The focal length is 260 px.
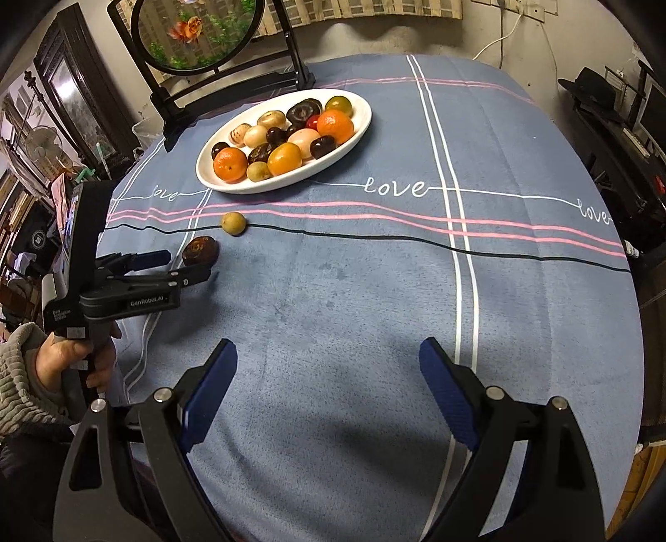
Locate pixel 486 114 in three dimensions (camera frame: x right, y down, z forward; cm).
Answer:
(22.7, -22.8, 26.7)

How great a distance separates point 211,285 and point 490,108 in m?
0.451

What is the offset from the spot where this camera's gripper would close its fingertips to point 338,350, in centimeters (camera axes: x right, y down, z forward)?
(0.5, 2.1, 5.5)

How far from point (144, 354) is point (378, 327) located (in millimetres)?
253

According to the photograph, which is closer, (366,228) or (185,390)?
(185,390)

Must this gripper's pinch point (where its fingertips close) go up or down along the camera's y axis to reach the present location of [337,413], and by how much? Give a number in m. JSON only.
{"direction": "down", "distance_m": 0.062}

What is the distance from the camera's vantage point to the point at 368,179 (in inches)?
10.40

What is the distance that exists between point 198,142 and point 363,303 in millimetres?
465

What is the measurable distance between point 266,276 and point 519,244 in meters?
0.235

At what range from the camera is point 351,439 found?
0.149 metres

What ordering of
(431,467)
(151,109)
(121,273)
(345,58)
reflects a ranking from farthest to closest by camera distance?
(151,109) → (345,58) → (121,273) → (431,467)

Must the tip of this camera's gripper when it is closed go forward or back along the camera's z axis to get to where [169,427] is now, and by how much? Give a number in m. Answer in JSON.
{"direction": "back", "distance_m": 0.075}

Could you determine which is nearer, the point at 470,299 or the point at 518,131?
the point at 470,299

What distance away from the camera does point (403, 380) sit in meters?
0.161

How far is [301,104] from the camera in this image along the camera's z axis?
31.5cm

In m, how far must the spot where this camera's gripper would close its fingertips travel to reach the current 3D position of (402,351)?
0.069

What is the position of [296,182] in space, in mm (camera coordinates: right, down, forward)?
(-39, -104, 283)

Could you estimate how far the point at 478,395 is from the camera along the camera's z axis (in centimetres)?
7.0

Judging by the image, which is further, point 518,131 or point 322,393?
point 518,131

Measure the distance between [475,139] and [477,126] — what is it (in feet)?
0.114

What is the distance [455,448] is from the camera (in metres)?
0.127

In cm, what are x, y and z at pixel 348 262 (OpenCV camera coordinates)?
(1.6, -0.8, 21.8)

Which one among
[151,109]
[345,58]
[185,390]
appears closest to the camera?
[185,390]

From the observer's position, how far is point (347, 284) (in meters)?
0.209

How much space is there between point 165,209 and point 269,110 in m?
0.240

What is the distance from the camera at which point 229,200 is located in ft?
0.991

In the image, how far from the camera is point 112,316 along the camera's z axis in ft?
0.436
